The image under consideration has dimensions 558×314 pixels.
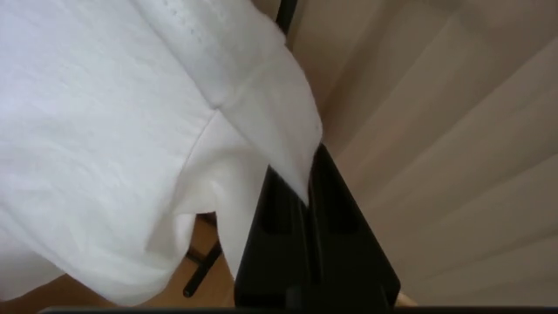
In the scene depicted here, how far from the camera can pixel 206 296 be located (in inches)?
40.52

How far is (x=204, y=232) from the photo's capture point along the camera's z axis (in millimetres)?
1174

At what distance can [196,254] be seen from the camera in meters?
1.110

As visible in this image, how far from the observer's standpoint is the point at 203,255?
1111mm
